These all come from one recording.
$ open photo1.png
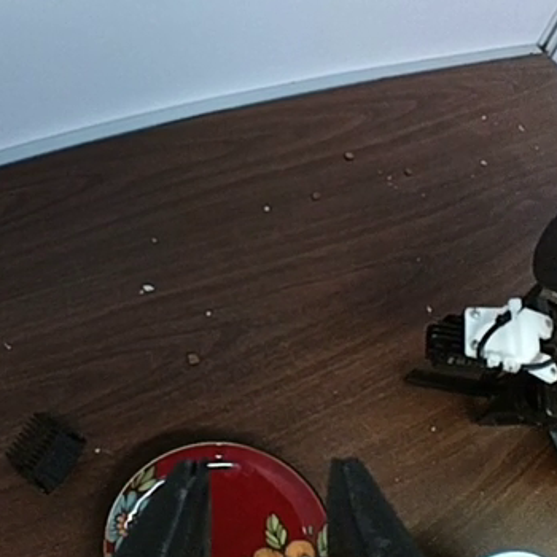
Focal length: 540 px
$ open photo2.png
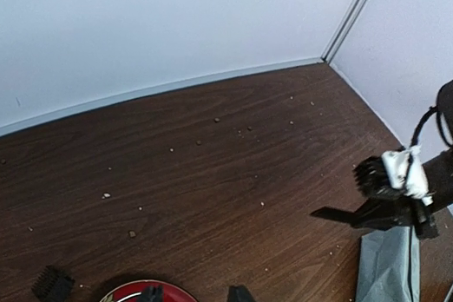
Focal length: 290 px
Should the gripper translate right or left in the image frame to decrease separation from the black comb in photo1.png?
left
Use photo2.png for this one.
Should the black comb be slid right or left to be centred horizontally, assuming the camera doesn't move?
right
